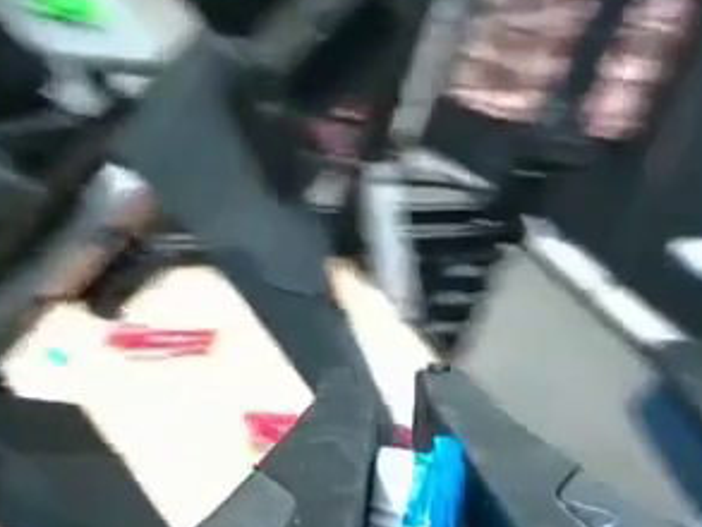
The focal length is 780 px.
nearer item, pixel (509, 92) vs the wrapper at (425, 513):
The wrapper at (425, 513)
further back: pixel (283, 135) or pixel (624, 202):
Pixel (624, 202)
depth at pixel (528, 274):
2.88 metres
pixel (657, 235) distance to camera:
2.62 metres
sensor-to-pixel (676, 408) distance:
1.28 metres
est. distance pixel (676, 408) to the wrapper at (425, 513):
1.33 metres
